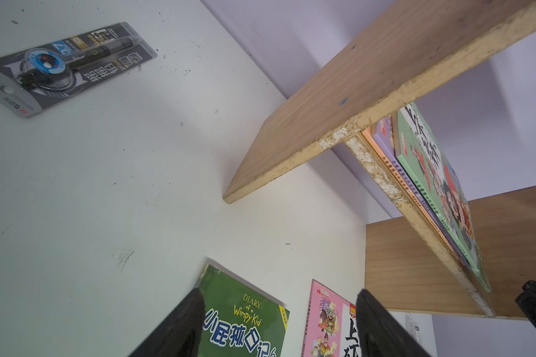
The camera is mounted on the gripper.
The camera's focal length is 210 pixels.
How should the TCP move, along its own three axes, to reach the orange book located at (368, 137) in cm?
7.4 right, 3.7 up, 10.9 forward
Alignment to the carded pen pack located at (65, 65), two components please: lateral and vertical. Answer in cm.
24.2 left, 8.9 up
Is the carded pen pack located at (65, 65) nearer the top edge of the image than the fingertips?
yes
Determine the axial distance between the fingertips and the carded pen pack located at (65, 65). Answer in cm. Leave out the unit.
20.2
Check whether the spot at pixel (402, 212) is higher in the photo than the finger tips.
yes
